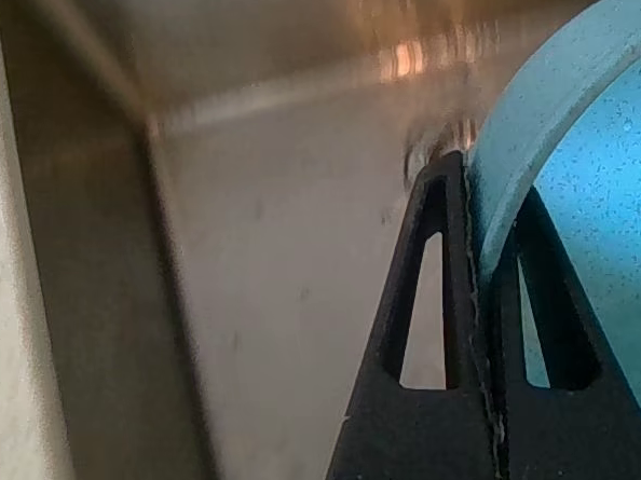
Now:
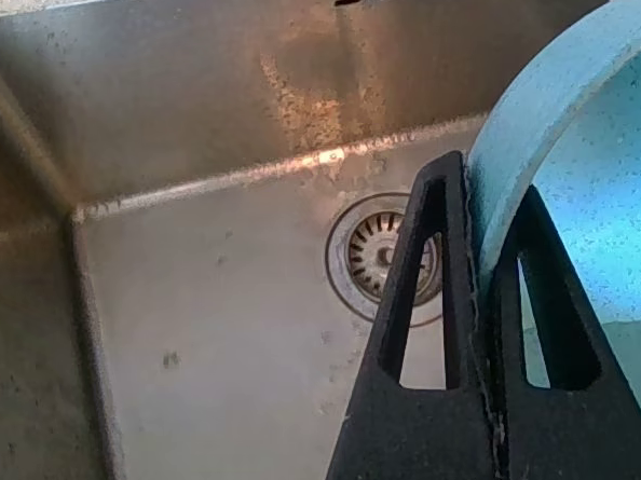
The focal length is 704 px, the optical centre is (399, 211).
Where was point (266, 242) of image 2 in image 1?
[342, 157]
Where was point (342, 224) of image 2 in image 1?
[422, 136]
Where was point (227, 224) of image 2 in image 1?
[302, 139]
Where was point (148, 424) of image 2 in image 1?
[230, 341]
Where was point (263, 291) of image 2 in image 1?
[341, 210]
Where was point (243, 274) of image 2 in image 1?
[320, 191]
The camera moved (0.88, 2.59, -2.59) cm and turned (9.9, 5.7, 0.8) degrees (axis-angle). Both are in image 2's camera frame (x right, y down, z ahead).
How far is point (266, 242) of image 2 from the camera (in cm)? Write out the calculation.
Same point in image 1: (342, 157)
Lens distortion: small
Without the rotation = (342, 157) rotated by (-9.9, -5.7, -0.8) degrees = (270, 280)
Parallax in y = 280 - 242 = 38 px
Pixels from centre = 280 - 211 = 69 px
Depth = (focal length · move down - pixels from centre · move ahead) / parallax = (704 · 2.59 - 69 · (-2.59)) / 38 = (1823.36 - (-178.71)) / 38 = 2002.07 / 38 = 52.7 cm
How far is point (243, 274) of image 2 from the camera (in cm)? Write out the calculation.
Same point in image 1: (320, 191)
Lens distortion: small
Without the rotation = (320, 191) rotated by (-9.9, -5.7, -0.8) degrees = (247, 316)
Parallax in y = 316 - 274 = 42 px
Pixels from centre = 316 - 211 = 105 px
Depth = (focal length · move down - pixels from centre · move ahead) / parallax = (704 · 2.59 - 105 · (-2.59)) / 42 = (1823.36 - (-271.95)) / 42 = 2095.31 / 42 = 49.9 cm
